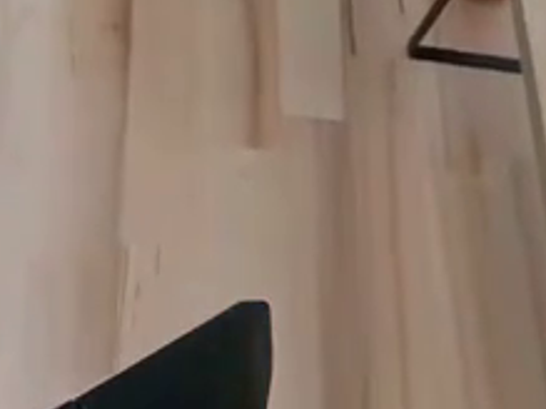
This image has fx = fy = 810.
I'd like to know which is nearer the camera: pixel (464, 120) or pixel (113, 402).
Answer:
pixel (113, 402)
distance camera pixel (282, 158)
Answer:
about 20.0 inches
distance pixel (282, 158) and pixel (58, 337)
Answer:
about 6.5 inches
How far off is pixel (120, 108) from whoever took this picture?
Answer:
about 19.5 inches
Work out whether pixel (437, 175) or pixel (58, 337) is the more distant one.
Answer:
pixel (437, 175)
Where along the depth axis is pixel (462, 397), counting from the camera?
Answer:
about 18.6 inches
